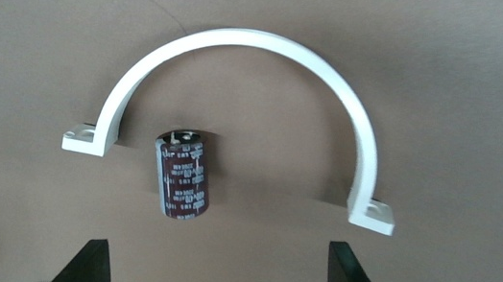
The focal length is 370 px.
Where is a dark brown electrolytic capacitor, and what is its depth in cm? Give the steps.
Pixel: (183, 176)
Edges: (178, 129), (186, 218)
Size in the image = √((186 - 178)² + (218 - 129)²) = 89 px
True size ≈ 5.3 cm
Distance = focal length × true size / size in the image = 370 × 5.3 / 89 = 22.0 cm
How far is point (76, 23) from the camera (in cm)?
21.5
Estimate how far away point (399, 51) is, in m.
0.207
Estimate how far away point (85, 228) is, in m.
0.260
